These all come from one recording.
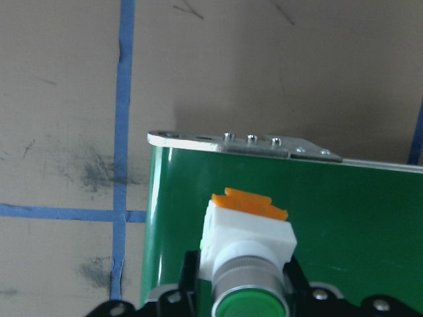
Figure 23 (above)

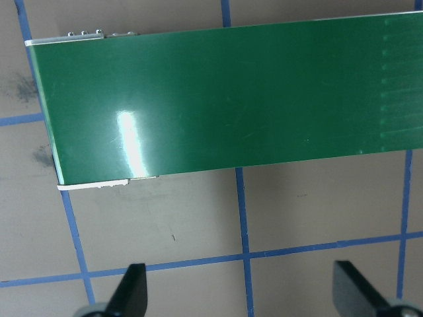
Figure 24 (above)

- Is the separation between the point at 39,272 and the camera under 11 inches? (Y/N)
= N
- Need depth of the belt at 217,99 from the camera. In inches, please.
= 13.1
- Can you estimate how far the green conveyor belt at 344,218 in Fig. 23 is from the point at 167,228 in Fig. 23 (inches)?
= 4.3
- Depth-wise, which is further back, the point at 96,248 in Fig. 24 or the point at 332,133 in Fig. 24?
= point at 96,248 in Fig. 24
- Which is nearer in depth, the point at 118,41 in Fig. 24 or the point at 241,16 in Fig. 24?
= point at 118,41 in Fig. 24
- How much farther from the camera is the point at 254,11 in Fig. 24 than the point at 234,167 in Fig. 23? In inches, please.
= 7.7
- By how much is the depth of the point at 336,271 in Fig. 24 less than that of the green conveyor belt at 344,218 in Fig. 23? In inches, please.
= 2.1
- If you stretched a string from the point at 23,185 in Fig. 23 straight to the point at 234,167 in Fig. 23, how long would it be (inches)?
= 6.9
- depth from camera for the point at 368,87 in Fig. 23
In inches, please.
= 9.6
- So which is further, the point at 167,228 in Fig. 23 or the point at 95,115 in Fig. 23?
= point at 95,115 in Fig. 23
